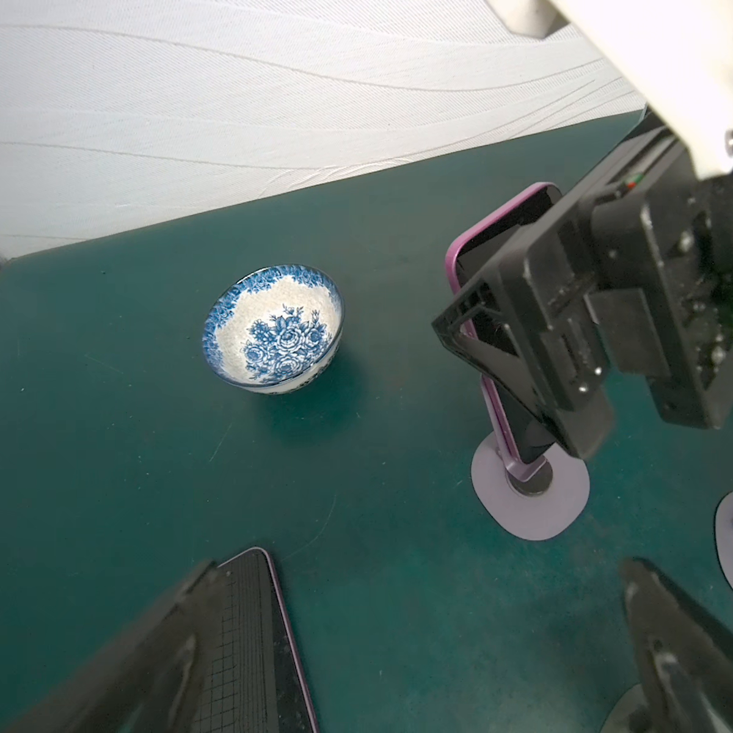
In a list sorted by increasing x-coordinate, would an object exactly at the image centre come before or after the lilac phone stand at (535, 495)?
Before
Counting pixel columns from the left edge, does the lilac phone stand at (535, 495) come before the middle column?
No
